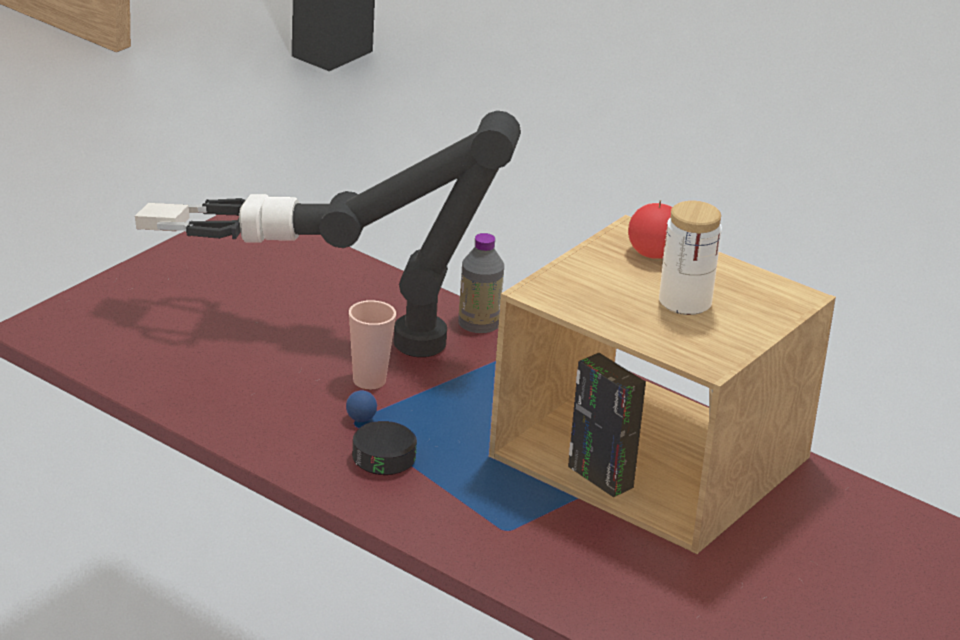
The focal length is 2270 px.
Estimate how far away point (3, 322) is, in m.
3.26
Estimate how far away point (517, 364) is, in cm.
300.0
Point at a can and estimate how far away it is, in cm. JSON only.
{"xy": [384, 448], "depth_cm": 298.2}
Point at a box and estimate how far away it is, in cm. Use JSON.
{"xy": [606, 424], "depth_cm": 292.7}
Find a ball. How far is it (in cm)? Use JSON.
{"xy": [361, 406], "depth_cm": 306.9}
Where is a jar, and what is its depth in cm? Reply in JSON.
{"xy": [690, 257], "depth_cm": 284.7}
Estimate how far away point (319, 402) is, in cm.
313.2
